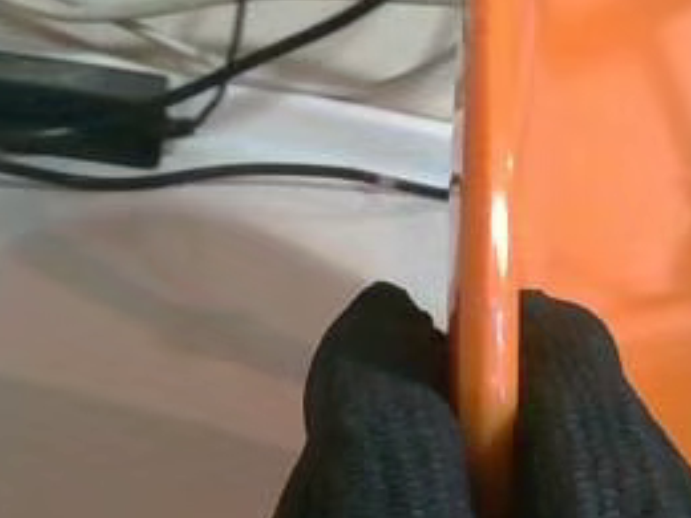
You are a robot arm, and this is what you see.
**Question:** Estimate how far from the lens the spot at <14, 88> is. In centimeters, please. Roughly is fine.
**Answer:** 48 cm

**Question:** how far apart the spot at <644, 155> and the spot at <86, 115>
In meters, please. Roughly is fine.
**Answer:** 0.35 m

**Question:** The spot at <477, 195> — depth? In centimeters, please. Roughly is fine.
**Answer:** 8 cm

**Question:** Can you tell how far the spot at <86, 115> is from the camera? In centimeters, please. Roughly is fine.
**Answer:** 49 cm

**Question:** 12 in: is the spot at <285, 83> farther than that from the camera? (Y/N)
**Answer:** Y

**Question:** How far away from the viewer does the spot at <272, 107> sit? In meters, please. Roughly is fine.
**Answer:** 0.55 m

